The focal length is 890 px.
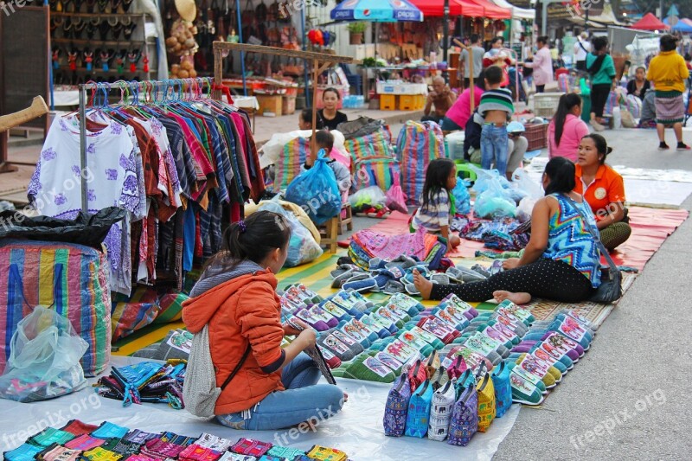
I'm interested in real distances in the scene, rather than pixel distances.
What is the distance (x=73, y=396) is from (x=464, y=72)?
15961mm

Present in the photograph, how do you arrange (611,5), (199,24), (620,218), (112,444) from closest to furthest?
(112,444) < (620,218) < (199,24) < (611,5)

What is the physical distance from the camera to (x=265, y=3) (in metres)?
18.4

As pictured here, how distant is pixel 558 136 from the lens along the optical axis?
952 centimetres

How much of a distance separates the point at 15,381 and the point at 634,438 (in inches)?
120

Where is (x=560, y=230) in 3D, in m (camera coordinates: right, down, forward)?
(1.48, 0.00, 6.14)

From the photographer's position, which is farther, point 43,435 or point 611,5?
point 611,5

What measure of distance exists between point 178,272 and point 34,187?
1.06m

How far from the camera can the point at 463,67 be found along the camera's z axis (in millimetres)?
18891

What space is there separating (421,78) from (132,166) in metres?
16.5

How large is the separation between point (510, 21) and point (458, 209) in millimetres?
20897

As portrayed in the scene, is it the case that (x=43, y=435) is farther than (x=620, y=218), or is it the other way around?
(x=620, y=218)

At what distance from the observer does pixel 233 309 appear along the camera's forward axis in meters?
3.81

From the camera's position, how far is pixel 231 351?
12.7 feet

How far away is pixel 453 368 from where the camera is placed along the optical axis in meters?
4.35

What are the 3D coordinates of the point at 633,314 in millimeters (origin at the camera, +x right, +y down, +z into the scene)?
(1997, 583, 6164)

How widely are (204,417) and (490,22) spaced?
27081 mm

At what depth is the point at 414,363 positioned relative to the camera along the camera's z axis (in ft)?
14.3

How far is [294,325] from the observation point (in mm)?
4285

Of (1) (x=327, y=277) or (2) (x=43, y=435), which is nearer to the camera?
(2) (x=43, y=435)

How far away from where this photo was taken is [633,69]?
94.1ft

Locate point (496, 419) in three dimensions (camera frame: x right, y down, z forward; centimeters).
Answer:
(73, 92, 430)

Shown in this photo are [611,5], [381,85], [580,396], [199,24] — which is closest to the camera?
[580,396]
